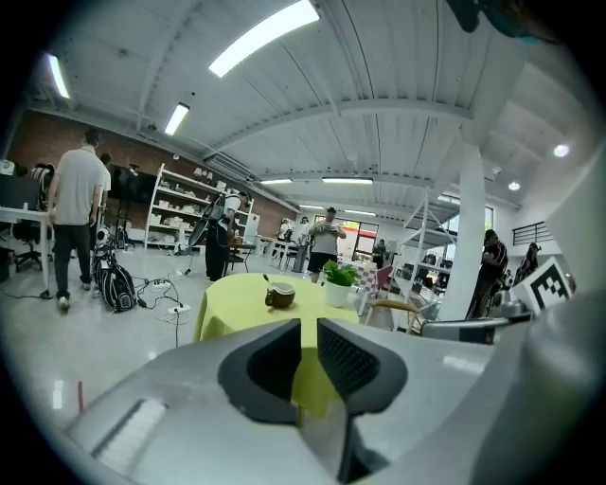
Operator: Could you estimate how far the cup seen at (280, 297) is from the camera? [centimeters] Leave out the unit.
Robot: 43.1
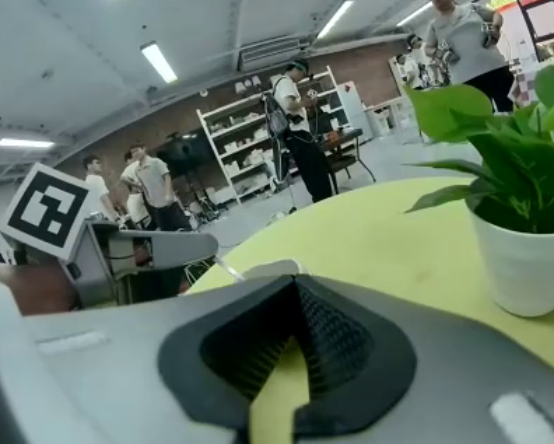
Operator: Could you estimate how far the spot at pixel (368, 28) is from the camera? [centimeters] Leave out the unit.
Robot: 317.0
